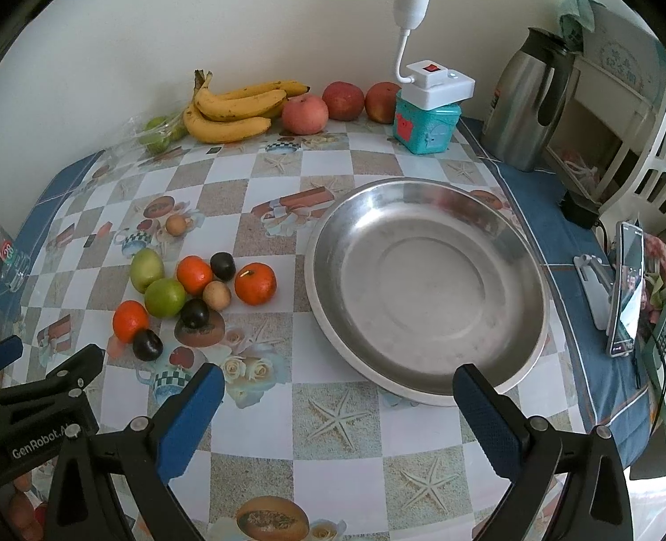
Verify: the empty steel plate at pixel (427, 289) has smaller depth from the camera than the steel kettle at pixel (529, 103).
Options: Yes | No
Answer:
Yes
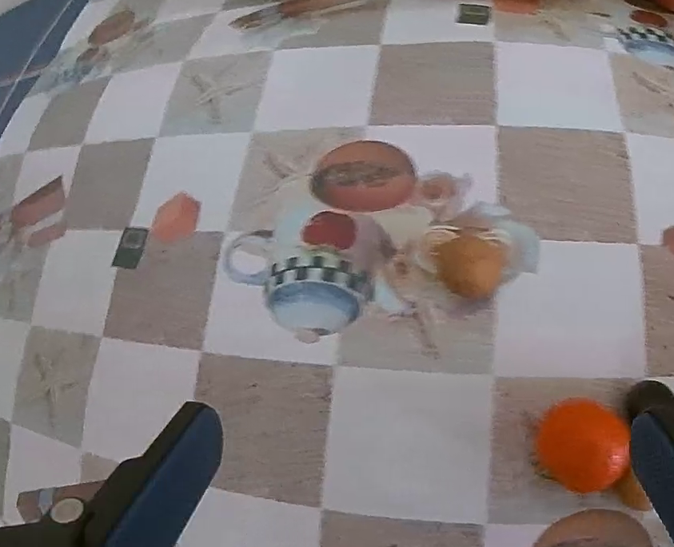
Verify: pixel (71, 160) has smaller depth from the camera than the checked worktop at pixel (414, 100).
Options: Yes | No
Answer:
No
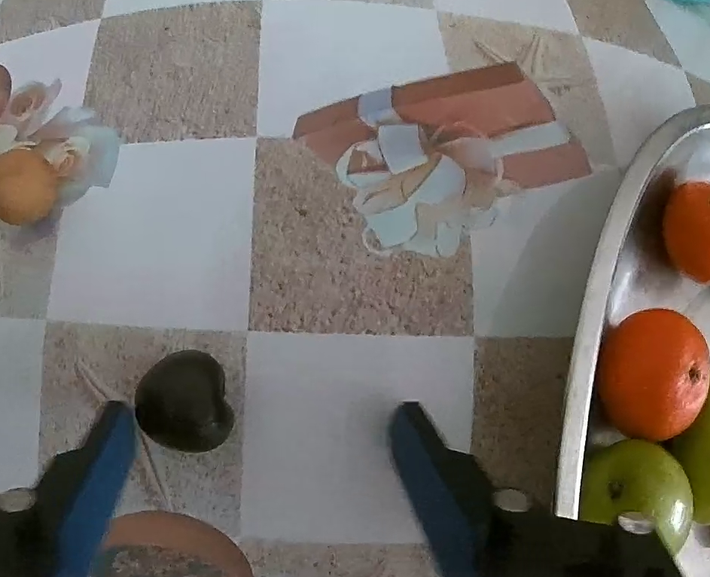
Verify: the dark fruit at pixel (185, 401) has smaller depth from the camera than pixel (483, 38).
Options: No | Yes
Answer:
Yes
